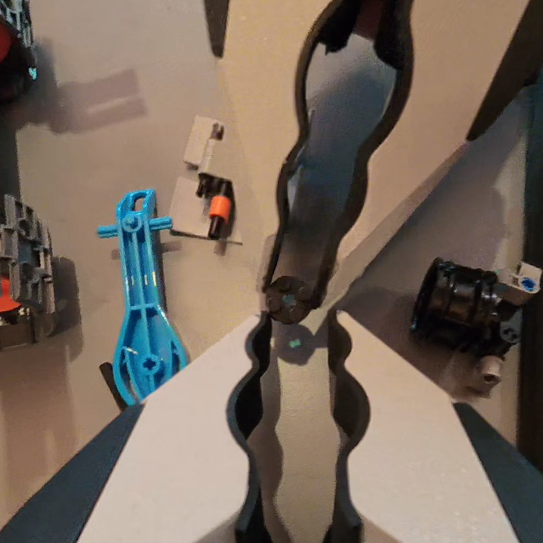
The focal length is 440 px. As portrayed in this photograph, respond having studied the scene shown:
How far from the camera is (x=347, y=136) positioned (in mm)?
209

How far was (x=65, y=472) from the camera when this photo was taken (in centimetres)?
7.5

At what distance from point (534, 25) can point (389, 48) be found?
0.137 feet

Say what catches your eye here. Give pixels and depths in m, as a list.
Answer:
- light tabletop (118,10): 0.248 m
- white block (524,281): 0.149 m

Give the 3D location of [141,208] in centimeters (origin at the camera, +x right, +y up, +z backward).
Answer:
(-5.3, 2.3, -19.6)

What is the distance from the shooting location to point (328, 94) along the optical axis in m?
0.220

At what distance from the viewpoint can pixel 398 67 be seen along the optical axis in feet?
0.424

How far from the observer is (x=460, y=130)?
0.384 ft

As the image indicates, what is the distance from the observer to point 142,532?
2.45 inches

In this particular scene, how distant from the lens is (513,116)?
210 mm

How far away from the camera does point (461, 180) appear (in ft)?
0.644

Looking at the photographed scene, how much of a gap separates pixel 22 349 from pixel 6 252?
0.045 metres

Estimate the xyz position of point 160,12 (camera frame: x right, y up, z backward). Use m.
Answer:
(-0.051, 0.119, -0.246)

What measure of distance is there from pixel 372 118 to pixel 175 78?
9.2 cm
